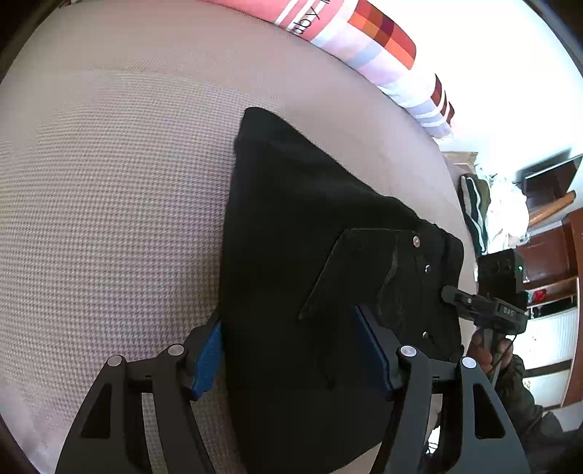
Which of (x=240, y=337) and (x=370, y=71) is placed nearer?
(x=240, y=337)

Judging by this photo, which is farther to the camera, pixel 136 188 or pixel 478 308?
pixel 478 308

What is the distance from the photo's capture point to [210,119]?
139mm

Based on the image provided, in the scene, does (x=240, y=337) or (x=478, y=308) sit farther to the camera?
(x=478, y=308)

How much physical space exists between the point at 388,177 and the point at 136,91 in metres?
0.29

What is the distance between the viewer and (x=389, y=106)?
1.273ft

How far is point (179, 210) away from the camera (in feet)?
0.38

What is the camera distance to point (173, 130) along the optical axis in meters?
0.12

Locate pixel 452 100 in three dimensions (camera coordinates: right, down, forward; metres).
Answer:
(0.499, -0.455, 0.443)

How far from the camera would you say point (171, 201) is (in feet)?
0.37

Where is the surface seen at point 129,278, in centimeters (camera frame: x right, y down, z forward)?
(-8.4, 1.6, 9.3)

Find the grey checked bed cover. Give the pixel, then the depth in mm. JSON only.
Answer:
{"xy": [109, 201], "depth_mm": 92}

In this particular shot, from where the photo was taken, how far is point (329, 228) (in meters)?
0.14

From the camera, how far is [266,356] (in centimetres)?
11.1

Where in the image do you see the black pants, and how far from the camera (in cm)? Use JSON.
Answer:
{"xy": [291, 226], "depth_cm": 13.5}

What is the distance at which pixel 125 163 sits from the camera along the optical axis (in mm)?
100

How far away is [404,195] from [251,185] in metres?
0.24

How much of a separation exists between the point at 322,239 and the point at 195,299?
3.28 inches

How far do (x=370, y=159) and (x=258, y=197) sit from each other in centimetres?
18.7
